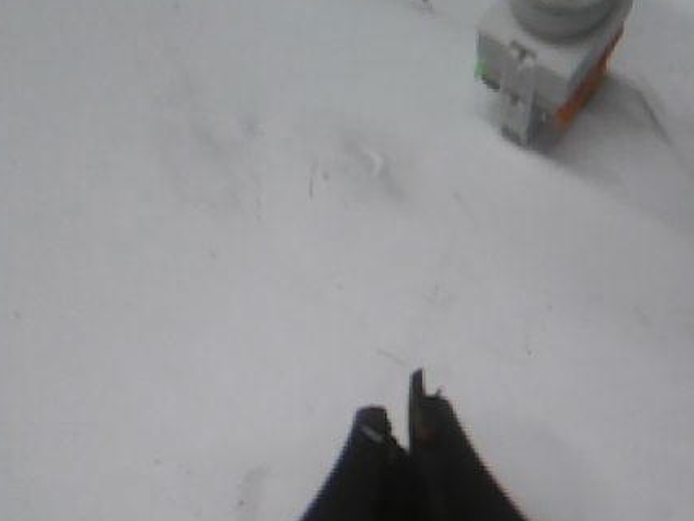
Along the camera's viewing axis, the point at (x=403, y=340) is 9.3 inches out.
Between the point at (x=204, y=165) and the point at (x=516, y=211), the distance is 4.0 inches.
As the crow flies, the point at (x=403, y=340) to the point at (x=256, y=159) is 3.1 inches.
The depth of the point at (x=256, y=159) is 10.3 inches.
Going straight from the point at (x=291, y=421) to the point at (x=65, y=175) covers 4.4 inches.
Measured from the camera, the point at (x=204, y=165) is 10.4 inches away.
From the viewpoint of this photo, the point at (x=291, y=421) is 9.1 inches away.
